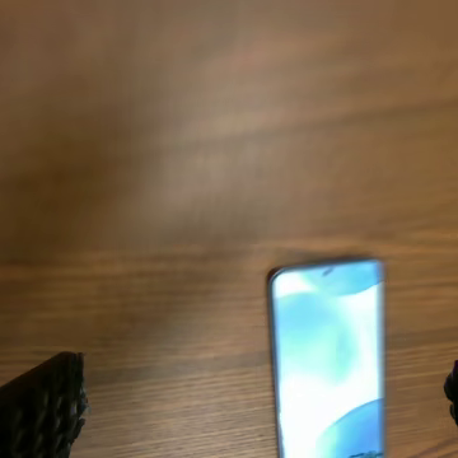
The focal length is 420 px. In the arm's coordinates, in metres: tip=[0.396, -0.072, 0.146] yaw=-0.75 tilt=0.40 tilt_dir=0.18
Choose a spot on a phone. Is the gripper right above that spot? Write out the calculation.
Phone: pixel (326, 294)
Where the gripper would land: (189, 250)
Gap right in the picture ≈ 0.084 m
Gap up in the picture ≈ -0.030 m
Picture right, in the arm's axes = (cos(yaw), sin(yaw)) = (cos(-0.75), sin(-0.75)) = (0.732, -0.682)
Picture up, in the arm's axes = (-sin(yaw), cos(yaw)) = (0.682, 0.732)
Move = gap right * picture right + gap up * picture up = 0.084 * (0.732, -0.682) + (-0.030) * (0.682, 0.732) = (0.041, -0.079) m
Target = tip + move = (0.396, -0.072) + (0.041, -0.079) = (0.437, -0.151) m
Distance to move = sqrt(0.041^2 + (-0.079)^2) = 0.089 m
Lined up (within 0.02 m)? 0.089 >= 0.02, so no
